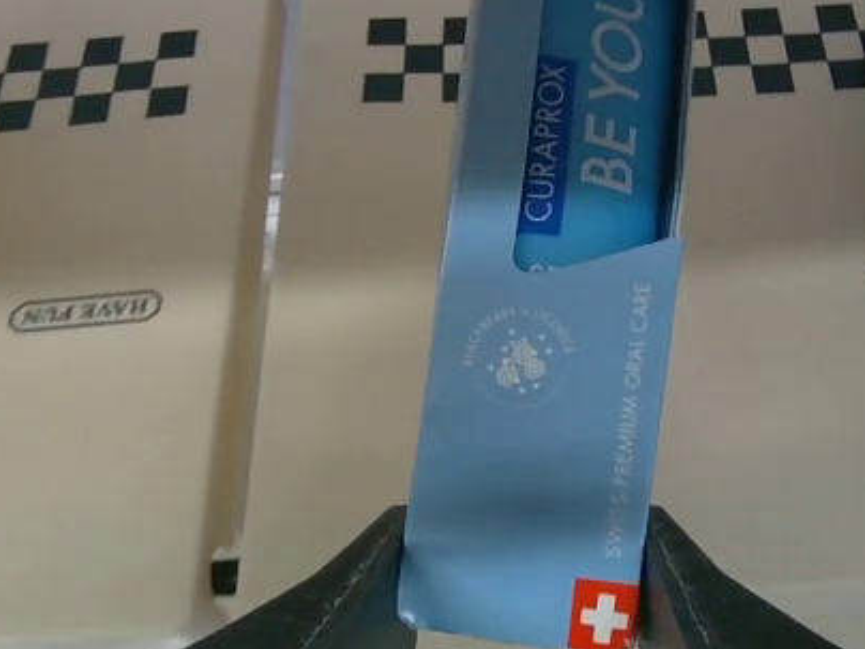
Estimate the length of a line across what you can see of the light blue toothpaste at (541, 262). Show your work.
Real size ≈ 3.6 cm
Edge pixels: (443, 250), (677, 279)
Apparent size = √((677 − 443)² + (279 − 250)²) = 236 px
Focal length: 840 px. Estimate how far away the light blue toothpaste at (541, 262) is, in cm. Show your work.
Depth = focal length × real size / apparent size = 840 × 3.6 / 236 = 12.8 cm
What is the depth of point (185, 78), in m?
0.260
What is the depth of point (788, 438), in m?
0.209
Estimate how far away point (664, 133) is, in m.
0.133
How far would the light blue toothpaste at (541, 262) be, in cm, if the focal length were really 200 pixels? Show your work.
Depth = focal length × real size / apparent size = 200 × 3.6 / 236 = 3.1 cm
